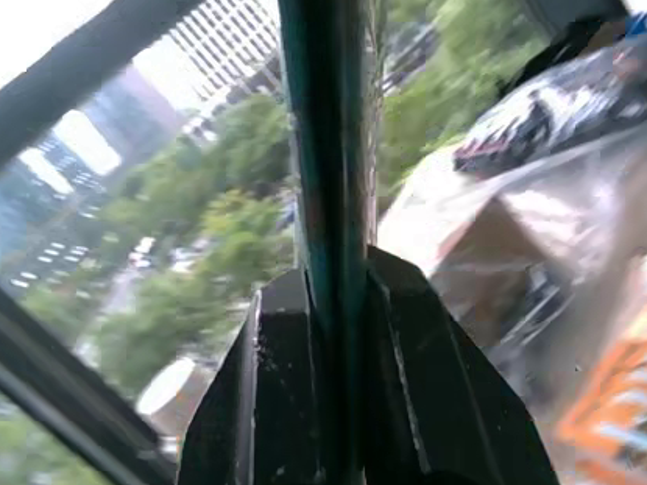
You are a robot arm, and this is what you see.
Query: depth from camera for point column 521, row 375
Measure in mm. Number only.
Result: 401
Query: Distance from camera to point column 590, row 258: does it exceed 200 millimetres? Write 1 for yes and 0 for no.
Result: 1
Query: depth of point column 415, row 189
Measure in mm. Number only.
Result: 864
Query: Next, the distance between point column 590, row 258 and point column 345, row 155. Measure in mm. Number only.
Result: 447
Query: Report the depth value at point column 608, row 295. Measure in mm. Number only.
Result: 418
